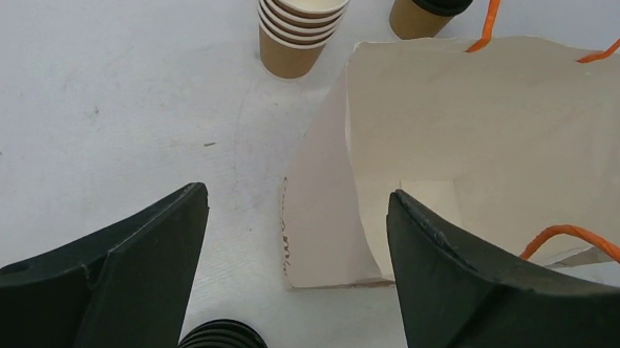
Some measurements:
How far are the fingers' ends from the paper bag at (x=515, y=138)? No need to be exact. The fingertips are 27cm from the paper bag at (x=515, y=138).
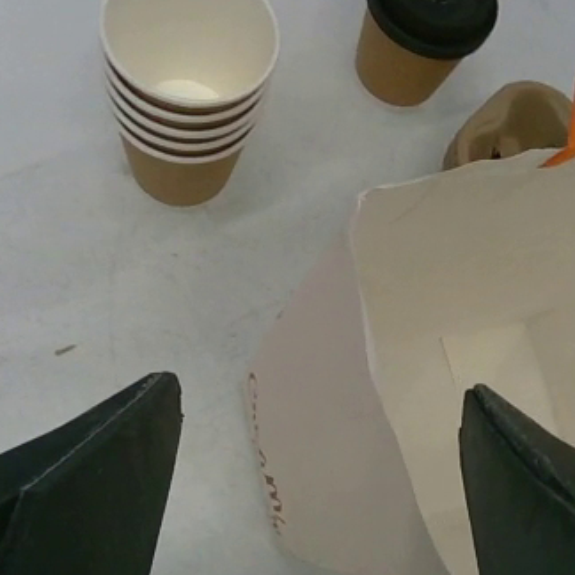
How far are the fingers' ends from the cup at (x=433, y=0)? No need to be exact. The fingertips are 36cm from the cup at (x=433, y=0).
